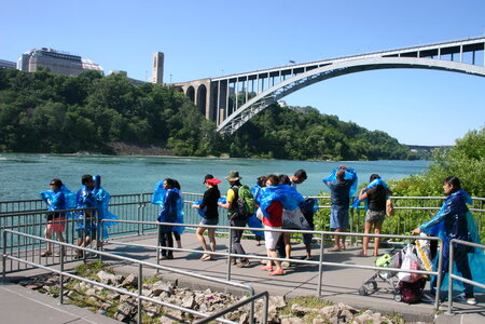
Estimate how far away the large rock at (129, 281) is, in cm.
573.8
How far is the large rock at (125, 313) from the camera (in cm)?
511.3
